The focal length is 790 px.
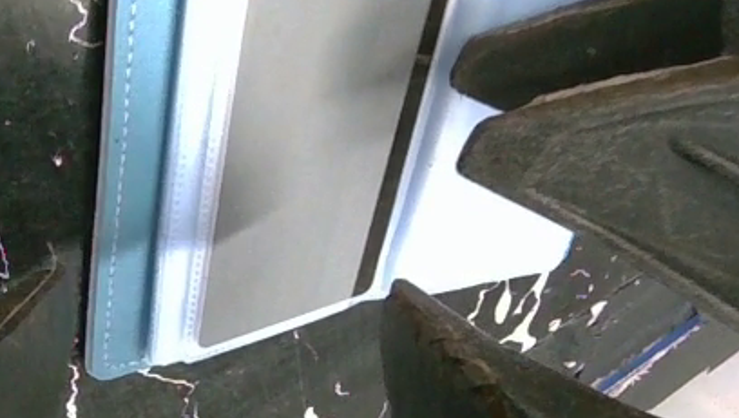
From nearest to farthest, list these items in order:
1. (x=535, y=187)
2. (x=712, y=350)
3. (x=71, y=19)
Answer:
(x=71, y=19), (x=535, y=187), (x=712, y=350)

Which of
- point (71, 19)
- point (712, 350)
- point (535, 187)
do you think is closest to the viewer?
point (71, 19)

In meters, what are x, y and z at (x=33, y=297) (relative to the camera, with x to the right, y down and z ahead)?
(-0.053, 0.014, 0.117)

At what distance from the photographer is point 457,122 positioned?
197mm

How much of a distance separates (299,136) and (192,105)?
2.7 cm

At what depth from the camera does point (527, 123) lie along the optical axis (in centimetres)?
14.9

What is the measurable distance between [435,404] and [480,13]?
106 millimetres

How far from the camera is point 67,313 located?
0.431 feet

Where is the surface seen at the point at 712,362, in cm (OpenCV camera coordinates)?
(18.4, 8.4, 46.6)

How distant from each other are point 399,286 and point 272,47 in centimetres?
5.1

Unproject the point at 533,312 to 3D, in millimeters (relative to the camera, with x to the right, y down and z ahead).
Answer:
(58, 37, 301)

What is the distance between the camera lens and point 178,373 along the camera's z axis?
0.194 m

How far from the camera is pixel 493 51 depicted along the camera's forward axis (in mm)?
179

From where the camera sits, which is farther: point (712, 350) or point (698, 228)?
point (712, 350)

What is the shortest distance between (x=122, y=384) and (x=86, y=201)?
0.055 metres

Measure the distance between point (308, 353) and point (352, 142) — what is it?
7.7cm

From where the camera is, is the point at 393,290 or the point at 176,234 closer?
the point at 393,290

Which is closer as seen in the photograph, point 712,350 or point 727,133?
point 727,133

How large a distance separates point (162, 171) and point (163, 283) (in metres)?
0.027

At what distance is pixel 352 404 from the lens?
0.837 feet

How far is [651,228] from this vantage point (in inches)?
6.18

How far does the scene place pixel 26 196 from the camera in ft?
0.462

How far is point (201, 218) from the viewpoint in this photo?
6.30 inches
